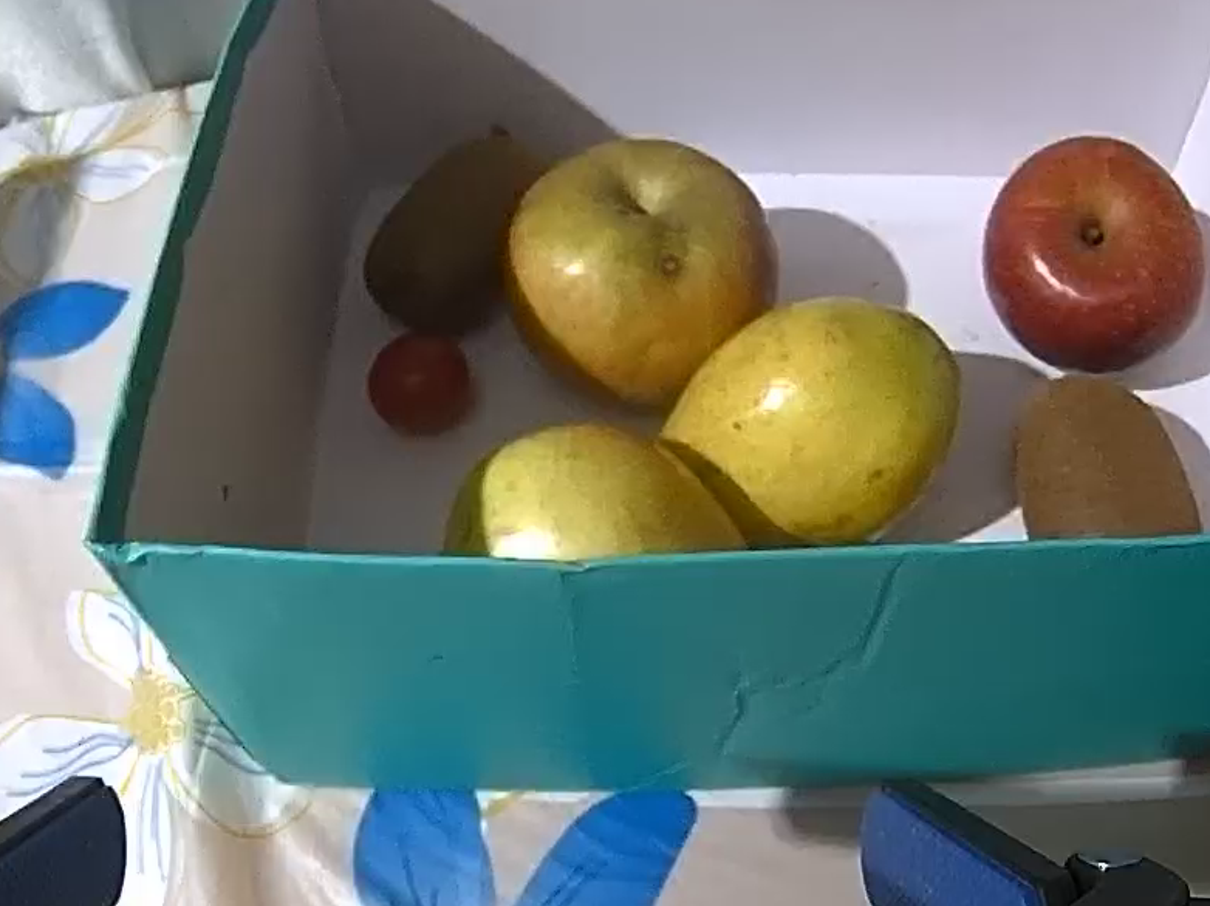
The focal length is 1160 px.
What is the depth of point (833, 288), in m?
0.329
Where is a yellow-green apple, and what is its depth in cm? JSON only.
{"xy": [635, 262], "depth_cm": 26.9}
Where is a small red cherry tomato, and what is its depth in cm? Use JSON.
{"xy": [421, 384], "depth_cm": 30.5}
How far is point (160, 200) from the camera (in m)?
0.387
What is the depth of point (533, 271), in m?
0.280
